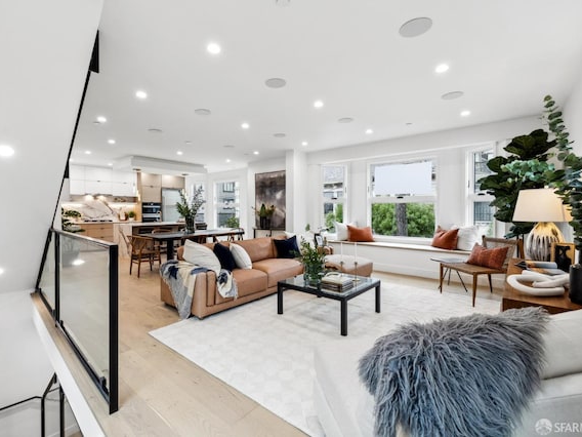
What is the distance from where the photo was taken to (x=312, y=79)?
315cm

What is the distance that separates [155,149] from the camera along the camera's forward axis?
6.52 metres

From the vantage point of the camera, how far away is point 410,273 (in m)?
5.64

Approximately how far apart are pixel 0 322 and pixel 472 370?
5036 millimetres

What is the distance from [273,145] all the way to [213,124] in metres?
1.80

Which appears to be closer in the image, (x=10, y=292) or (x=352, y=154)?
(x=10, y=292)

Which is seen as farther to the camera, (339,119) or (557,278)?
(339,119)

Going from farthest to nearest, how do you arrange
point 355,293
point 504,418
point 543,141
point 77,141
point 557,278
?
1. point 77,141
2. point 543,141
3. point 355,293
4. point 557,278
5. point 504,418

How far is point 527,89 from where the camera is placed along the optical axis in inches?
142

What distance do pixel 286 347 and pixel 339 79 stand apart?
9.33 feet

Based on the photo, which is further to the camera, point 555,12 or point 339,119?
point 339,119

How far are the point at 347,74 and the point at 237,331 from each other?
9.68ft

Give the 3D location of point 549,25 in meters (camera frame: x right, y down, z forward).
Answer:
(2.02, -1.52, 2.33)

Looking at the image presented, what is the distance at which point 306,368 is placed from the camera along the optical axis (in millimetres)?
2305

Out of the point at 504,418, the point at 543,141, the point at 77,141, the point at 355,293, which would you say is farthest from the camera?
the point at 77,141

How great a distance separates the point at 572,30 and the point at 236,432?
153 inches

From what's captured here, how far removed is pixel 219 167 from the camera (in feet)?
30.5

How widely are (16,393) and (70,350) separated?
2.51m

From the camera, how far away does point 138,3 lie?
6.26ft

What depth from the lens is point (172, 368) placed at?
227 cm

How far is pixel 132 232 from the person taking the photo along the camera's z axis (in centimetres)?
684

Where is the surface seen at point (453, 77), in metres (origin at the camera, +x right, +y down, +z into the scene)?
(1.76, -1.54, 3.19)

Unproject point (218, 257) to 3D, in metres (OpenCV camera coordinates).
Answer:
(-0.98, 0.53, 3.76)
